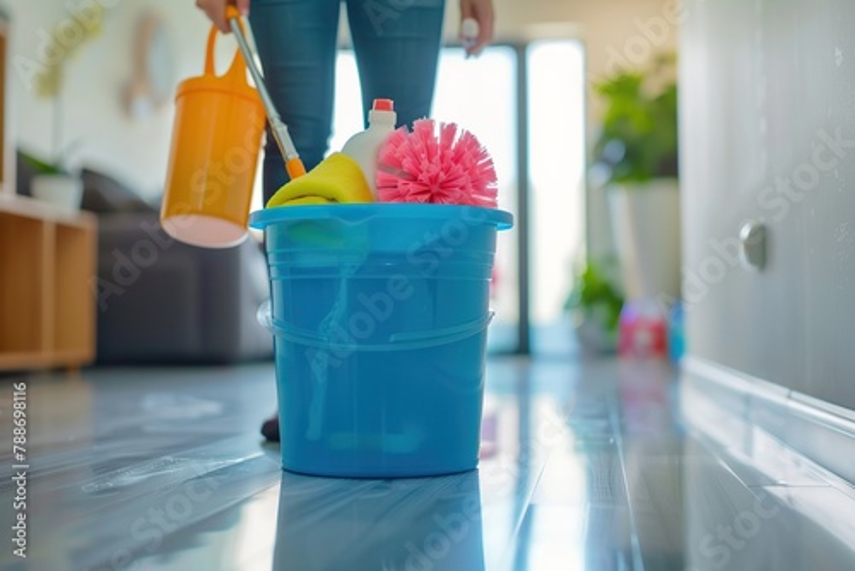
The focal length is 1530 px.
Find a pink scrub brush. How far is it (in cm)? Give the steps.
Position in the image: (435, 166)
Endpoints: (378, 158), (495, 175)
Size in the image = √((495 - 378)² + (175 - 158)²) = 118 px
True size ≈ 12.5 cm
Distance from the camera = focal length × true size / size in the image = 1530 × 12.5 / 118 = 162.1 cm
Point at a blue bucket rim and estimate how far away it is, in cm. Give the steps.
Position in the image: (380, 212)
Endpoints: (250, 216), (510, 212)
Size in the image = √((510 - 250)² + (216 - 212)²) = 260 px
True size ≈ 27.4 cm
Distance from the camera = focal length × true size / size in the image = 1530 × 27.4 / 260 = 161.2 cm
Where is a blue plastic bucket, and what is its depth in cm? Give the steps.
Position in the image: (380, 334)
Endpoints: (377, 474), (380, 204)
Size in the image = √((380 - 377)² + (474 - 204)²) = 270 px
True size ≈ 29.1 cm
Distance from the camera = focal length × true size / size in the image = 1530 × 29.1 / 270 = 164.9 cm
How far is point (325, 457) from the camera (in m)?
1.665
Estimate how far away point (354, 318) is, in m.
1.626
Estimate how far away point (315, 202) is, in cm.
163.3
